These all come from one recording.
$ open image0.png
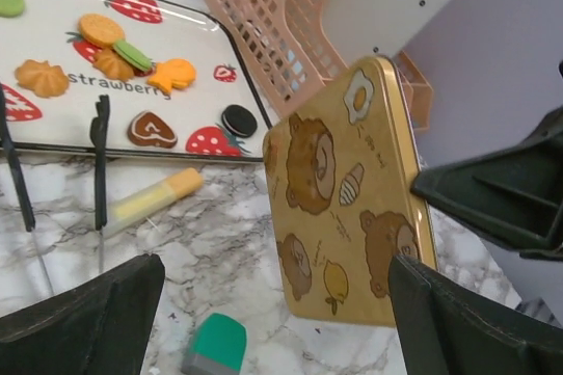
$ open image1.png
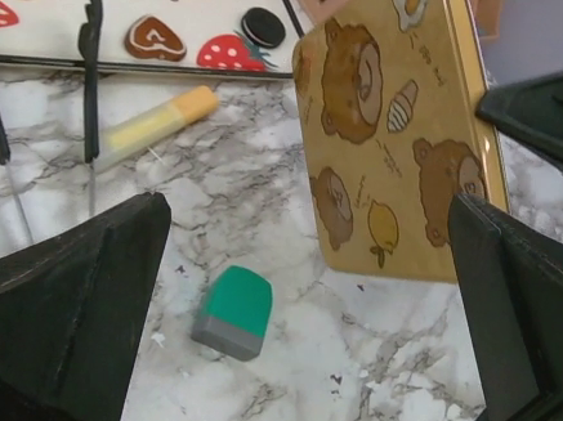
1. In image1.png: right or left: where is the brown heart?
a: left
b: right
a
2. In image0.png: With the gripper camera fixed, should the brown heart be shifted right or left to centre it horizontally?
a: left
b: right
b
